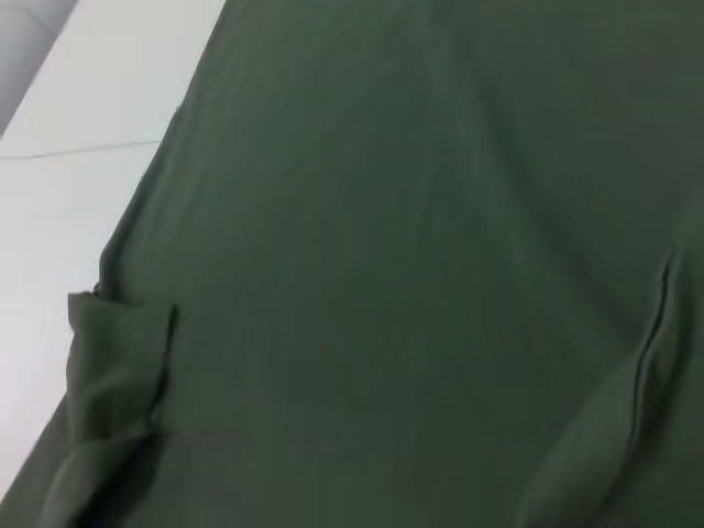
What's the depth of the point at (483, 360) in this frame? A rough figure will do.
299 millimeters

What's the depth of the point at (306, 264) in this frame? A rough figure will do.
393 millimeters

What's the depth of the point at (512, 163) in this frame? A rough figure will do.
345 millimeters

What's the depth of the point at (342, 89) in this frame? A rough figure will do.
455 millimeters

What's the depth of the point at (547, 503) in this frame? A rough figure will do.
256 millimeters

